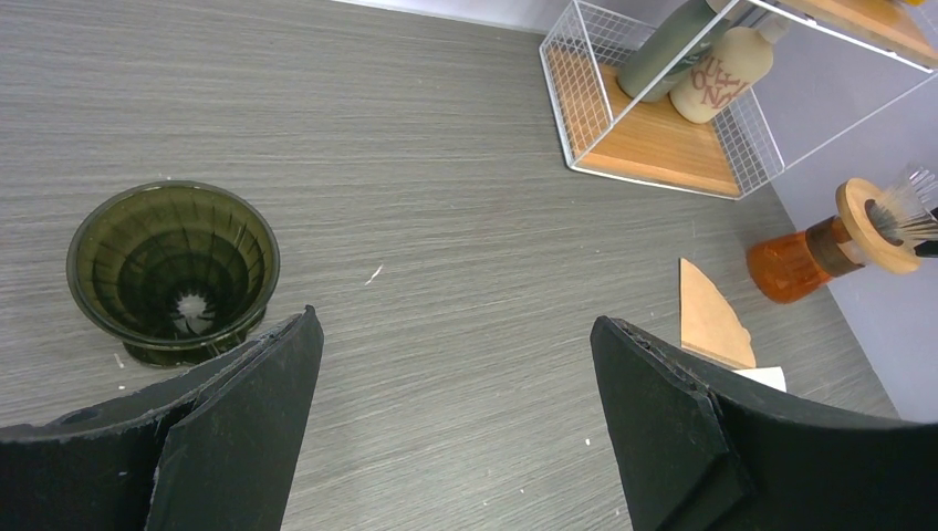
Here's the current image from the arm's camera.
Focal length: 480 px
1. Does the filter near 174,254 fit in 5.6 cm of space side to side?
A: No
B: Yes
A
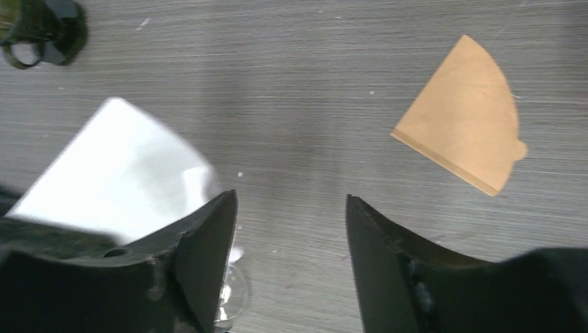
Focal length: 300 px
2. Does the brown paper filter near 458,125 fit in 17 cm of space side to side?
A: No
B: Yes
B
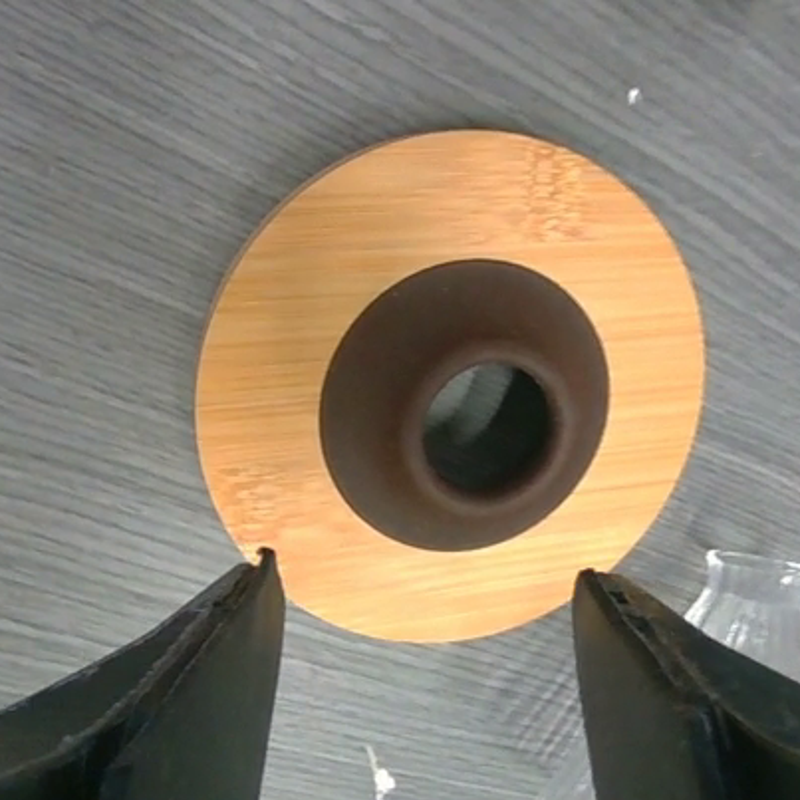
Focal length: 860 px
3. Does the round wooden lid near 445,197 fit in 9 cm of space side to side?
A: Yes
B: No
B
